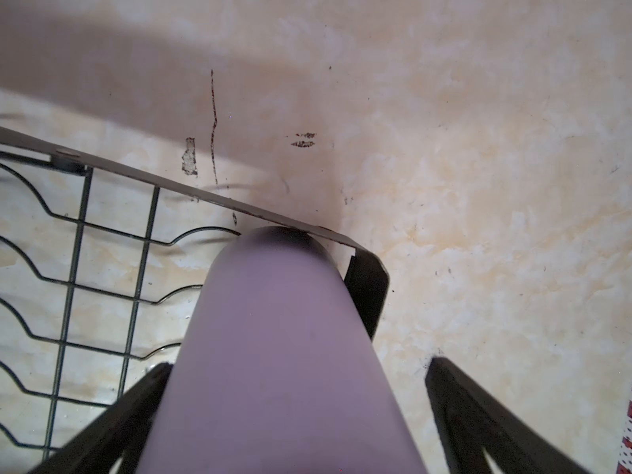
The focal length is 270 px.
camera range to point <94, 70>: 15 cm.
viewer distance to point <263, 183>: 18 cm.
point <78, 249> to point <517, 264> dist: 32 cm.
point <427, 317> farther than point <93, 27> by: 8 cm.
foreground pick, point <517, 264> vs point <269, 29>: Point <269, 29>.
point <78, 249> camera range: 15 cm.
